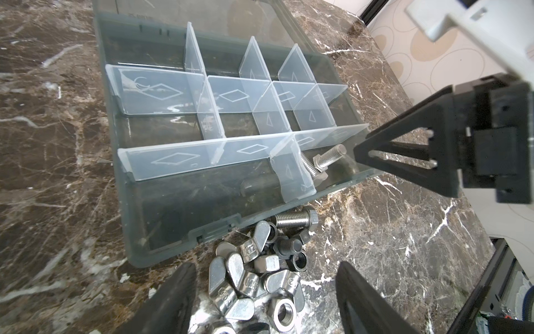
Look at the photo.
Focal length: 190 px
[request] Looking at this frame, should the TCP go left to align with the loose nuts @ [281, 312]? Yes or no?
[reply] no
[request] fingertips to the loose nuts @ [281, 312], forward component along the gripper's axis only? Give it in cm. Answer in a sentence.
[reply] I'd say 3.9cm.
[request] What vertical correction in the tool frame aligns the tool tip with the loose nuts @ [281, 312]? Give it in cm. Answer in a sentence.
[reply] Move 10.7cm down.
